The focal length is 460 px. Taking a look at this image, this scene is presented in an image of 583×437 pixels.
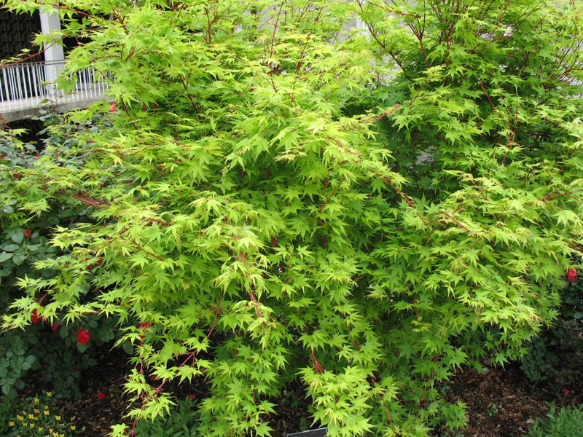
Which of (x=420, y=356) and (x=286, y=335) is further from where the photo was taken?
(x=420, y=356)

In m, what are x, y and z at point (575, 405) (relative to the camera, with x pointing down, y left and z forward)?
(1.97, -2.99, 4.83)

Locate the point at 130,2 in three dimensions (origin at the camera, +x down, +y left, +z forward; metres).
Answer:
(-1.49, 1.11, 3.17)

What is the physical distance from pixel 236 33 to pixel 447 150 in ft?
6.17

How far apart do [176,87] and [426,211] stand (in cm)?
195

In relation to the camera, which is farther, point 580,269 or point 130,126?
point 580,269

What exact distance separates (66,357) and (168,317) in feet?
6.73

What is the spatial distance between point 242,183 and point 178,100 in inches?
34.6

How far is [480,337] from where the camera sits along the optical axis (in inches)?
203

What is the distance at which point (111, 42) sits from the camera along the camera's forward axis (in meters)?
3.30

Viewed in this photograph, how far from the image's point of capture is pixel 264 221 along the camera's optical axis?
9.23 ft

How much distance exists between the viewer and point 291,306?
3.01m

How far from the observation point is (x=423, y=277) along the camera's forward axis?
312 centimetres

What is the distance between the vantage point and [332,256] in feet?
9.66

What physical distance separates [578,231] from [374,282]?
138 cm

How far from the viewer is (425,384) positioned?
361 cm

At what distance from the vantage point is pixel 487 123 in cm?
344

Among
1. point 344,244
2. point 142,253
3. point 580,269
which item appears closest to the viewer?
point 142,253

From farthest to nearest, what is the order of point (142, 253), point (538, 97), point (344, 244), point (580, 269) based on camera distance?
point (580, 269), point (538, 97), point (344, 244), point (142, 253)

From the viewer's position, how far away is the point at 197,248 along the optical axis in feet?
8.45

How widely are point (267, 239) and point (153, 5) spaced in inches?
73.4

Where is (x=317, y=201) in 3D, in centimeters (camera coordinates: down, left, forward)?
(-12, -17, 311)

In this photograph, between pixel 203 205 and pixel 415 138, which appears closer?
pixel 203 205
